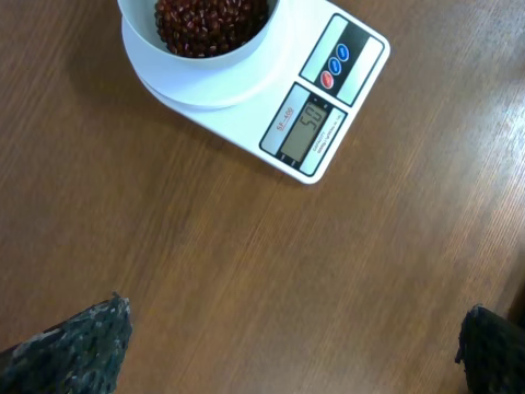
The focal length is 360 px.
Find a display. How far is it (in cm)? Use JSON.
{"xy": [314, 115], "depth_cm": 31.8}
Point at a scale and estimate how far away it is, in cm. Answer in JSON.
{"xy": [277, 102], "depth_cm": 31.4}
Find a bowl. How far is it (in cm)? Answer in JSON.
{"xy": [143, 26], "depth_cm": 27.0}
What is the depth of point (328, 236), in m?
0.33
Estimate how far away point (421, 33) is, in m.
0.34
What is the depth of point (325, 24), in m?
0.32
